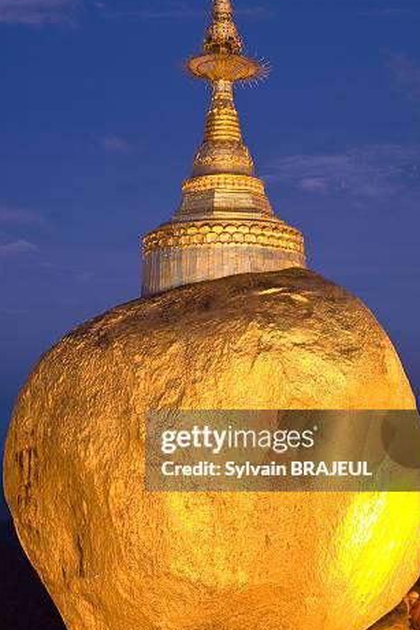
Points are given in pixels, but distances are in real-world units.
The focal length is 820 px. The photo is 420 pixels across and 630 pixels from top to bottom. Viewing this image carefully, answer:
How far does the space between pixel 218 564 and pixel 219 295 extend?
5.05ft

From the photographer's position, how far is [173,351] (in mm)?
4415

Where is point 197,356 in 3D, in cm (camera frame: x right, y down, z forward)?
(-7, 22, 434)

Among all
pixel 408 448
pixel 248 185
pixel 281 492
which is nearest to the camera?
pixel 281 492

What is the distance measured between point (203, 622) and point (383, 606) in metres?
1.42

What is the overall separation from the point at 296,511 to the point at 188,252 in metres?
10.3

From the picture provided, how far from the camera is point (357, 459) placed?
4559mm

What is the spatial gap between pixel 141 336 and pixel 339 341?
3.66 feet

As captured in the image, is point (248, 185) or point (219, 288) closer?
point (219, 288)

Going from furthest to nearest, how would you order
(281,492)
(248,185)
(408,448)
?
(248,185), (408,448), (281,492)

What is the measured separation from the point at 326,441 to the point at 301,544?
0.55 meters

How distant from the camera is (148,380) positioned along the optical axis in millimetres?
4365

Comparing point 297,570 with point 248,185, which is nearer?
point 297,570

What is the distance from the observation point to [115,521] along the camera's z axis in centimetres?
422

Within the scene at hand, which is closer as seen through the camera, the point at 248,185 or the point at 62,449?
the point at 62,449

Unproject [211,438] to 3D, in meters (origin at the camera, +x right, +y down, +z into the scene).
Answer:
(0.01, 0.63, 4.20)

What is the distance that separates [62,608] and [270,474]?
1635 millimetres

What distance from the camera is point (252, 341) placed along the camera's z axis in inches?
172

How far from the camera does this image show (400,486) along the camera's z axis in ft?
16.1

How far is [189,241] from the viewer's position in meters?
14.3

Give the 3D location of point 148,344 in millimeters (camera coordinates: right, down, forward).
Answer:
(-339, 162, 4516)

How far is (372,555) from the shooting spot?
476cm

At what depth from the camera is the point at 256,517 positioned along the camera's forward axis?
419 cm
